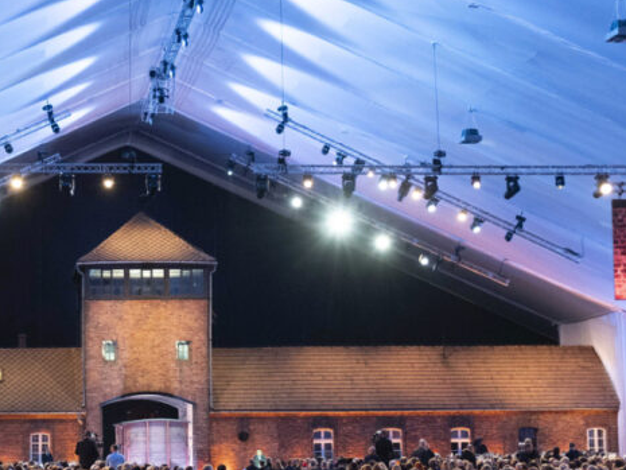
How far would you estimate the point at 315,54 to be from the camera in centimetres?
2989

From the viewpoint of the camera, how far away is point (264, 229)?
166ft

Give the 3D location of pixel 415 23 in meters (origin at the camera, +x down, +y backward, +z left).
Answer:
(-3.64, -25.60, -1.75)

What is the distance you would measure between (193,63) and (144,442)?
15043mm

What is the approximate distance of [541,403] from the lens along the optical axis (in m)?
48.1

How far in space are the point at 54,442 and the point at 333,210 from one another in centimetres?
1166

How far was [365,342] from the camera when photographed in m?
50.7

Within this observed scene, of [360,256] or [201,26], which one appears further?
[360,256]

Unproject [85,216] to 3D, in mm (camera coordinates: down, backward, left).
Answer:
(-655, -50089, 7818)

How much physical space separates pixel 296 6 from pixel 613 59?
20.8ft

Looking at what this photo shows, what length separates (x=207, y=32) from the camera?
32313mm

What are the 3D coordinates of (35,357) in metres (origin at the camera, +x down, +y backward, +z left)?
(4.01, -47.45, 9.07)

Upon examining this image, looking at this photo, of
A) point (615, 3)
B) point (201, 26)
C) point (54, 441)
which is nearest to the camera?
point (615, 3)

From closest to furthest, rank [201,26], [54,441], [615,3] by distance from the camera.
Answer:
[615,3]
[201,26]
[54,441]

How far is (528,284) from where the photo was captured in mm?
47294

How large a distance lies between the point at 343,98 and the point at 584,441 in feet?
65.3

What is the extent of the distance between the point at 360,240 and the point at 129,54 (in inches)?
685

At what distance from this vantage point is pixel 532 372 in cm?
4895

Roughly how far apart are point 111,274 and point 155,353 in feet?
9.60

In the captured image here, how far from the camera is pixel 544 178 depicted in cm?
3282

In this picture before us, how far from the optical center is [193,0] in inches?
1131

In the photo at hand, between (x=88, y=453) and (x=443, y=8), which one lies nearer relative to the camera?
(x=443, y=8)

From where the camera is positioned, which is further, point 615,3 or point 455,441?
point 455,441
